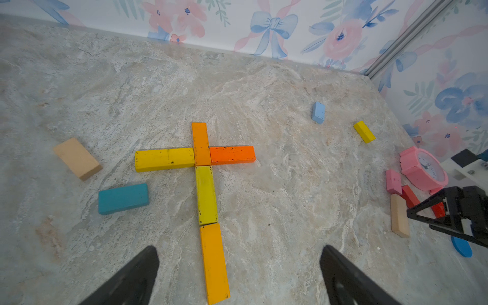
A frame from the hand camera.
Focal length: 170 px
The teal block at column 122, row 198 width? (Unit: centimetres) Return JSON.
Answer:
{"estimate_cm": 3.1}
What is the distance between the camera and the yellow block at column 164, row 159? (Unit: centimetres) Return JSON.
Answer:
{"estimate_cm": 27.9}
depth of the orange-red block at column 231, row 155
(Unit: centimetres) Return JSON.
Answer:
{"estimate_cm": 32.1}
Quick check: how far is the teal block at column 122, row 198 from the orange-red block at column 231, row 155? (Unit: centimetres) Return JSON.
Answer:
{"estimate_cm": 17.8}
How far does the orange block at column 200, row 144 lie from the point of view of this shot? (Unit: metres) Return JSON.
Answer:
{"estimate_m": 0.311}
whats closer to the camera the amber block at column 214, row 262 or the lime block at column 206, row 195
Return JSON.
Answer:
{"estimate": "amber block"}
